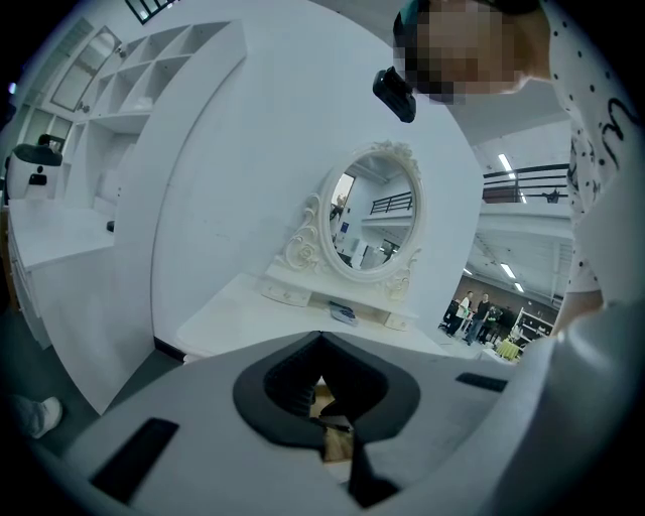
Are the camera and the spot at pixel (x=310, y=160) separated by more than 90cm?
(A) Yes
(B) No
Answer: B
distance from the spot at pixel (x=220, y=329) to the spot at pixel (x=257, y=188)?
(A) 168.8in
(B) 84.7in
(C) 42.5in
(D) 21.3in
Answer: D
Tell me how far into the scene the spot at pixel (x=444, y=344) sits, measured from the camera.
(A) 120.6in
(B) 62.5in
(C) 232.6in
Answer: A
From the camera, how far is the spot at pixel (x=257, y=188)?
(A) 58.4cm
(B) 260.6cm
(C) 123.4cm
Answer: A
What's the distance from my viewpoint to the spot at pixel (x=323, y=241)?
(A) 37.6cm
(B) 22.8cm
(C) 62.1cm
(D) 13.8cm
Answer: C
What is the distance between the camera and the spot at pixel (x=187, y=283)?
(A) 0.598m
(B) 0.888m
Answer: A
